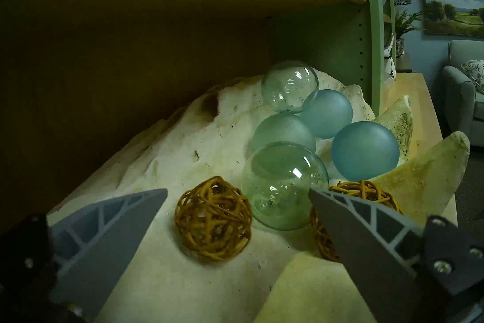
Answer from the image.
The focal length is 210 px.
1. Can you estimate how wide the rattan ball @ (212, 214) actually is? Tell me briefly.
Best guess: 2.8 inches.
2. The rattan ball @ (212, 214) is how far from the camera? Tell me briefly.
7.4 inches or so.
